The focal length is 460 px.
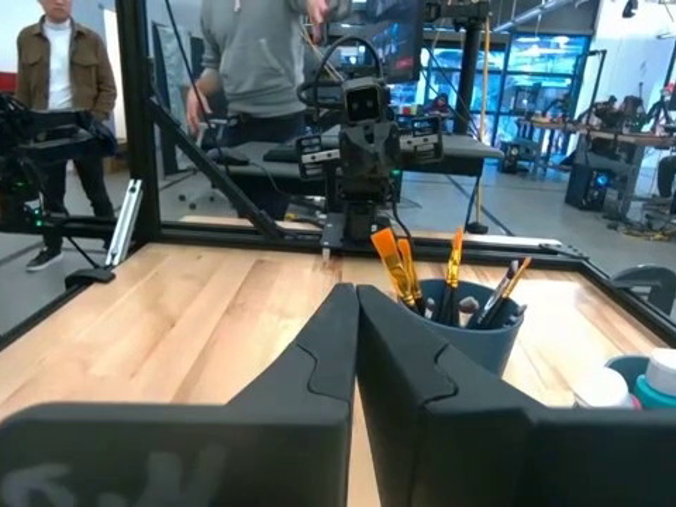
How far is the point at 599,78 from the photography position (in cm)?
481.6

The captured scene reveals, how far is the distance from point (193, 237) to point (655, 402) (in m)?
0.657

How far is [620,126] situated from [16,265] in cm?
511.1

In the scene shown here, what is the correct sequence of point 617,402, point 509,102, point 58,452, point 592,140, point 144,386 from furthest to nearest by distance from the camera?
1. point 509,102
2. point 592,140
3. point 144,386
4. point 617,402
5. point 58,452

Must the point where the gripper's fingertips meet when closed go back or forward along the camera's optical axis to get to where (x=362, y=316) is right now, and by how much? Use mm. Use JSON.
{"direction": "back", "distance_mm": 22}

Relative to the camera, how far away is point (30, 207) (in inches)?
30.06

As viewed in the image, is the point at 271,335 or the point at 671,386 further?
the point at 271,335

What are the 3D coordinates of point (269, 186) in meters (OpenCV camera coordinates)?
(-0.173, -0.167, 1.133)

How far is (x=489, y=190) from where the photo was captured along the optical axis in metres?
5.302

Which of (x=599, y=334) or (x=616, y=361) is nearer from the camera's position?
(x=616, y=361)

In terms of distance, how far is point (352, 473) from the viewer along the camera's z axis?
0.325 m

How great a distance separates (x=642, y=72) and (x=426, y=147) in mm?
5308

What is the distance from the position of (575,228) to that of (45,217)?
420.5 cm

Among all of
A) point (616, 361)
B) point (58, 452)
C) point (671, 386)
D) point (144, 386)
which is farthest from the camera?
point (144, 386)

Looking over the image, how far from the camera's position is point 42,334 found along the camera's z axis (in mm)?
469

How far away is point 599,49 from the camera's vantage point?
15.801 ft

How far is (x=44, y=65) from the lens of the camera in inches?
87.51

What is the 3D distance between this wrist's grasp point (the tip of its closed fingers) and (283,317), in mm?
440

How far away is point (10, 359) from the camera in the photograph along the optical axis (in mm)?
422

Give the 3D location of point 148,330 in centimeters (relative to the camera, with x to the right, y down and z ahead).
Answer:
(-20.9, 8.5, 49.1)

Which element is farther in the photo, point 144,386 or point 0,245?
point 0,245

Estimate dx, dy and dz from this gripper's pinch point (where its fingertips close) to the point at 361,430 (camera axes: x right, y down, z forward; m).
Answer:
(0.013, 0.125, 0.260)

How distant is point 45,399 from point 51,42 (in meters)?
2.460

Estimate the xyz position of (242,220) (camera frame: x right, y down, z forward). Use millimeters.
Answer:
(-182, -63, 860)

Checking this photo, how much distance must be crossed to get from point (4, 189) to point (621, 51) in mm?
5611

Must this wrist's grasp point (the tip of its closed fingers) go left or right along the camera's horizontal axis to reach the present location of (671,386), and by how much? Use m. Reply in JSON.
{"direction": "right", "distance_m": 0.212}

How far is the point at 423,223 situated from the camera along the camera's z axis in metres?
3.368
